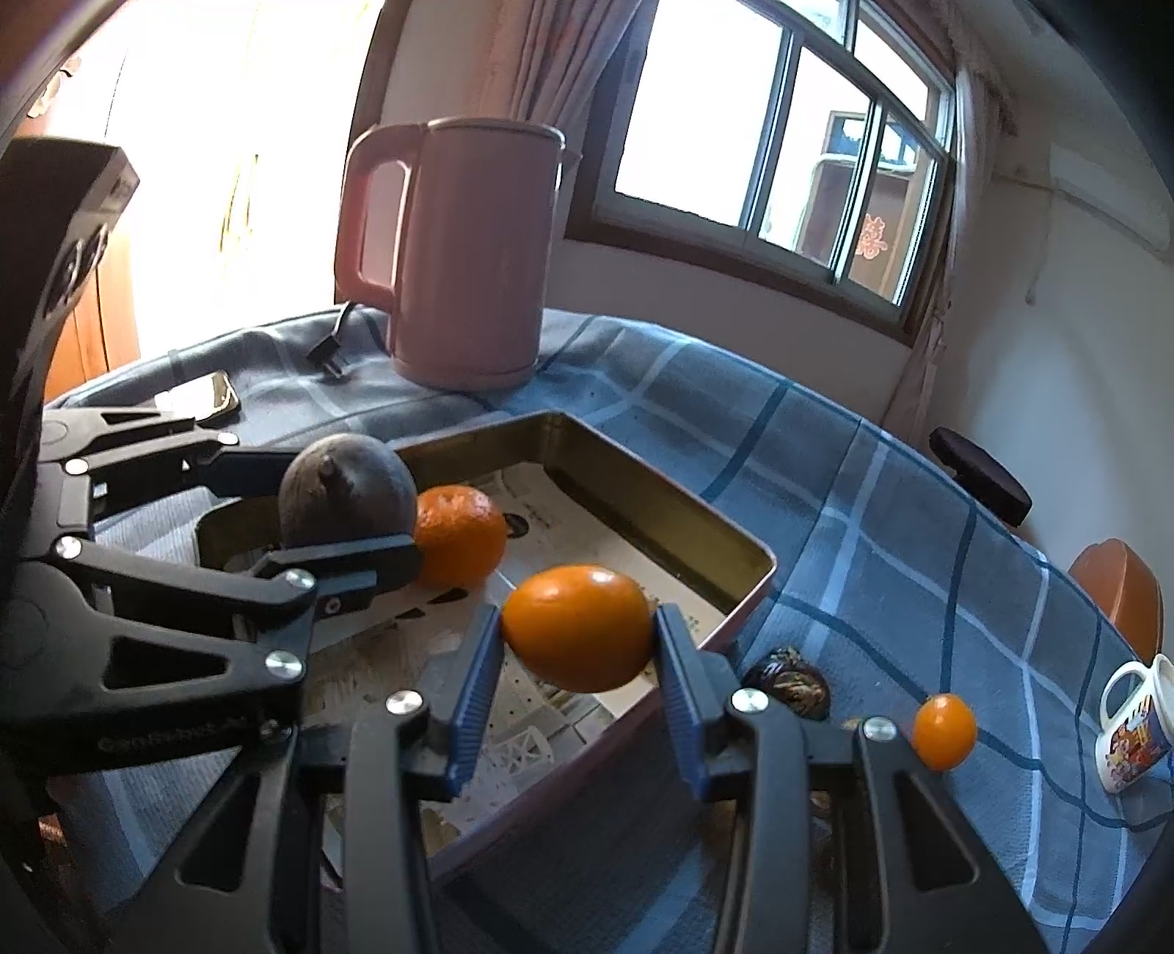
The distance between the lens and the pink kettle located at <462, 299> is 12.5 in.
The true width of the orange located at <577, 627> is 1.5 in.
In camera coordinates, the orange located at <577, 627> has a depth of 4.1 in.
